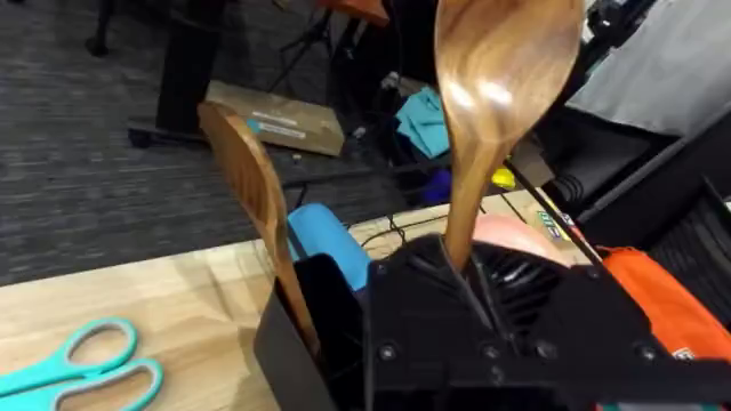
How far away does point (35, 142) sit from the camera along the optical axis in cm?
141.8

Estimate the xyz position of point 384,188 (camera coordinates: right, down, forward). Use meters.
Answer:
(0.111, -0.105, 2.085)

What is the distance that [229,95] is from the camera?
1.798 metres

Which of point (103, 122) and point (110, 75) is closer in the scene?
point (103, 122)

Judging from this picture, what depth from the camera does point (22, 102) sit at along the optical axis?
148.9 cm

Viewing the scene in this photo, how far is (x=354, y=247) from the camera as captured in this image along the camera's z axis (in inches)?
14.86

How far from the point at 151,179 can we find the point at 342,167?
2.802 ft

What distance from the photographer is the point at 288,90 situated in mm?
2272

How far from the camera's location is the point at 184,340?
0.345m

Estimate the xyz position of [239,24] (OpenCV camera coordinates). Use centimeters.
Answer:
(-72.8, -109.7, 246.4)

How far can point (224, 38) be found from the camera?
2.301 metres

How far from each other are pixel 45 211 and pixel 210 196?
510 mm

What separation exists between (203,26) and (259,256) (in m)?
1.108

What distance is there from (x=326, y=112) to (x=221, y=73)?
0.563 m

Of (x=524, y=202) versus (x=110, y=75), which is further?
(x=110, y=75)

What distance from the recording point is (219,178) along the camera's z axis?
1.674 m

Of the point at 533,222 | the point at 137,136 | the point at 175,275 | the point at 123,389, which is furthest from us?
the point at 137,136
